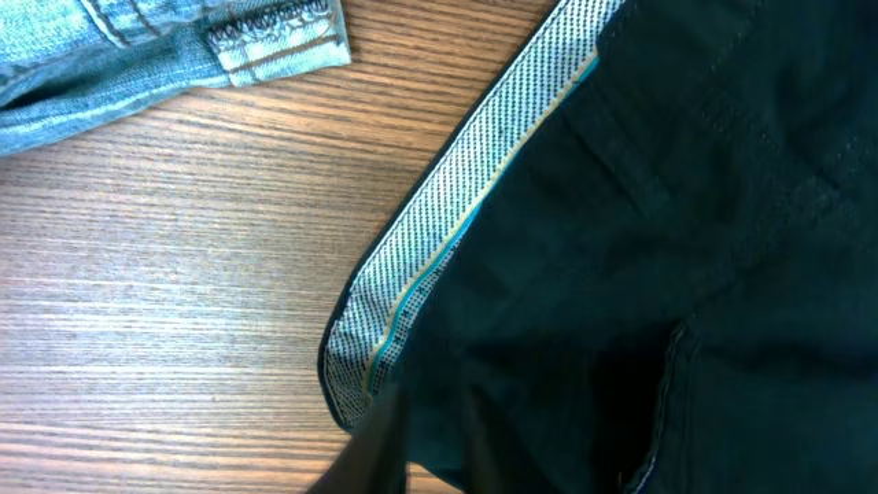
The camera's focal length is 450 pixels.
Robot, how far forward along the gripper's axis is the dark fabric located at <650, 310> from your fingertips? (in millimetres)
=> Around 75mm to go.
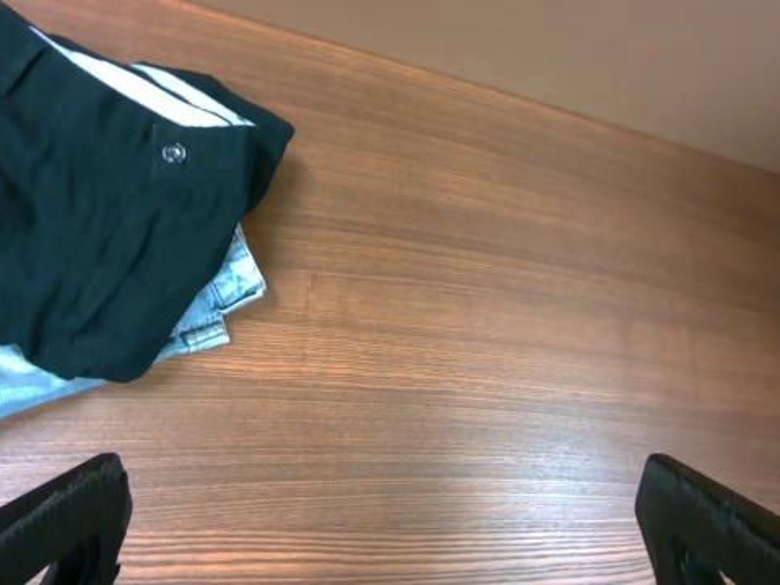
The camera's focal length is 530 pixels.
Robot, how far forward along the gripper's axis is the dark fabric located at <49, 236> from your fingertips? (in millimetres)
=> Around 261mm to go.
